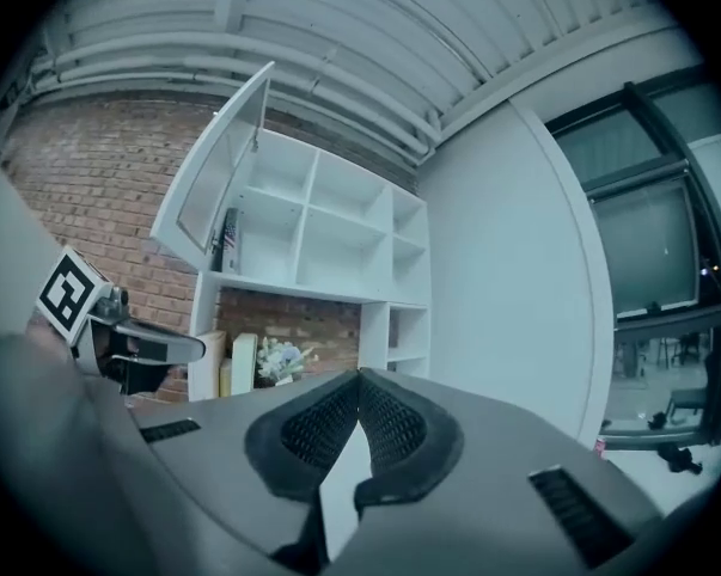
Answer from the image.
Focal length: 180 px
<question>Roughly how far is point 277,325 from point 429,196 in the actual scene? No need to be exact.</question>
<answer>Between point 277,325 and point 429,196, the distance is 147 cm.</answer>
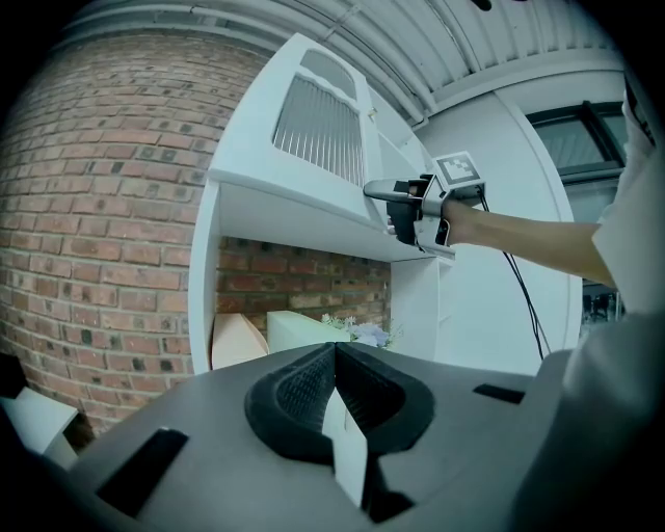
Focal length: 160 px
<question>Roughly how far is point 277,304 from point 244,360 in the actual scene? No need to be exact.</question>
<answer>Between point 277,304 and point 244,360, the distance is 34 cm.</answer>
